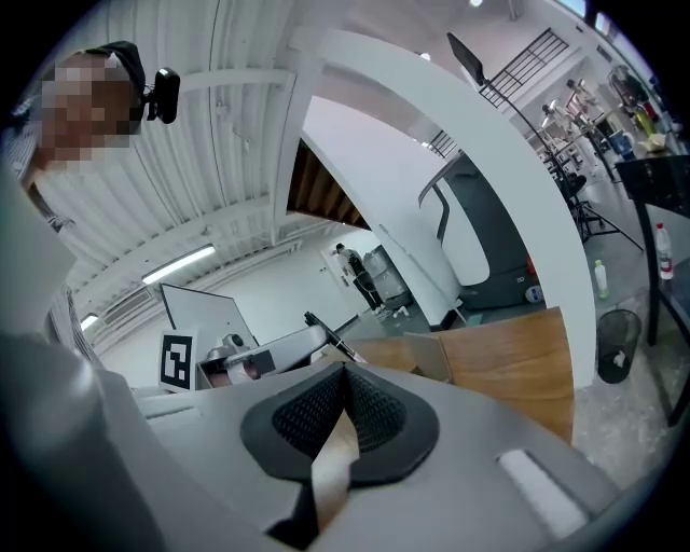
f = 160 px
Work out how far the spot at pixel <485, 225> is from the camera's viewpoint.
It's 0.8 m away.
How far away from the viewer does the spot at pixel <211, 283> sit?
It's about 2.8 m away.
Find the depth of the spot at pixel <423, 285>.
Maybe 1.2 m.
Can you estimate how far the spot at pixel <211, 283> is from the spot at pixel <196, 270>?
Approximately 0.4 m.
